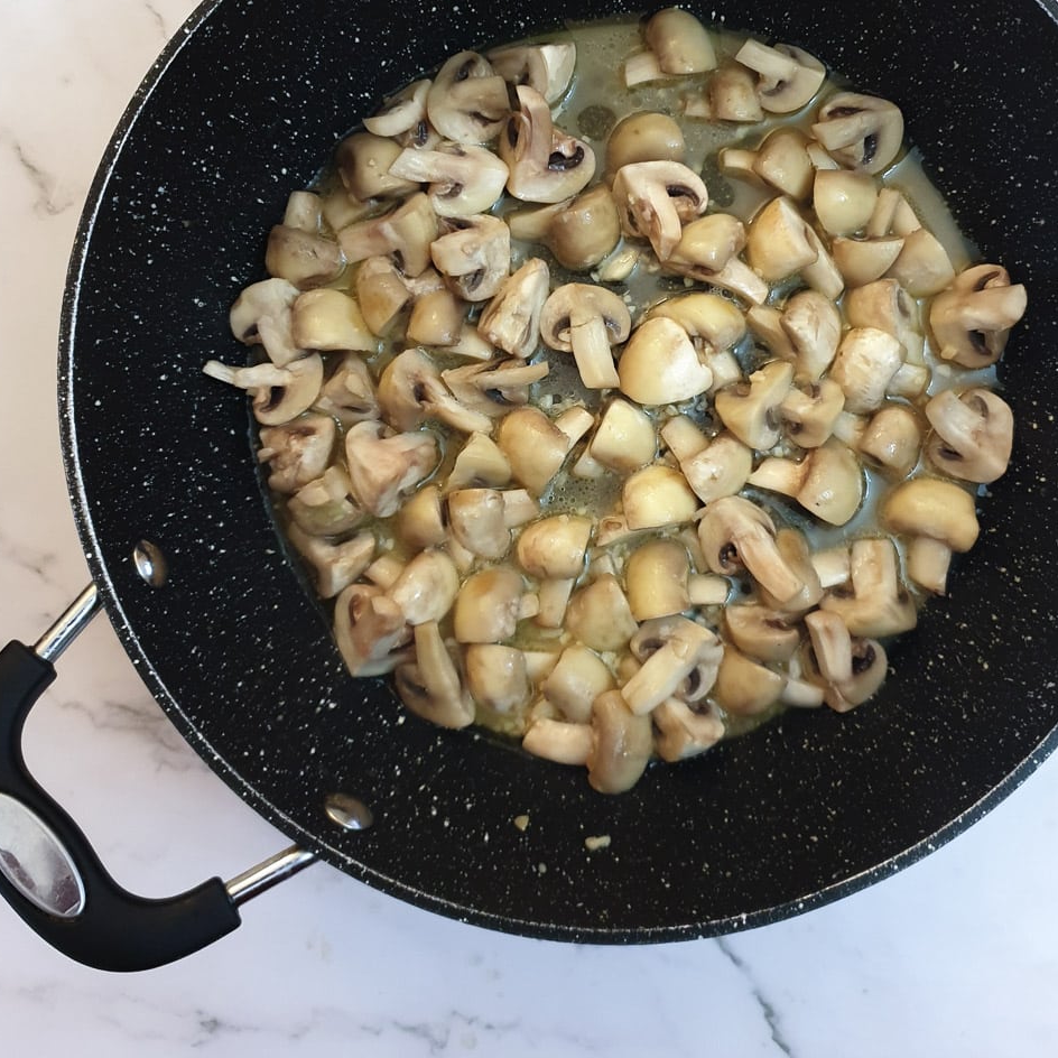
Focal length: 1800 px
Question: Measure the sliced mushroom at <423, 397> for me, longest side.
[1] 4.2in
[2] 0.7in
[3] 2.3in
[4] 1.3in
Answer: 4

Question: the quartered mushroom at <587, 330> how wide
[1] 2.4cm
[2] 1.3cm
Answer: 1

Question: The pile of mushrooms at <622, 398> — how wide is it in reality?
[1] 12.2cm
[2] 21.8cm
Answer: 2

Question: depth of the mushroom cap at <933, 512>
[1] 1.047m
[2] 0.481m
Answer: 2

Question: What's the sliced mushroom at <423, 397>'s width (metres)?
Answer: 0.018m

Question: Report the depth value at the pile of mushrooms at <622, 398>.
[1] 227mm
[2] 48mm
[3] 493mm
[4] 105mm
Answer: 3

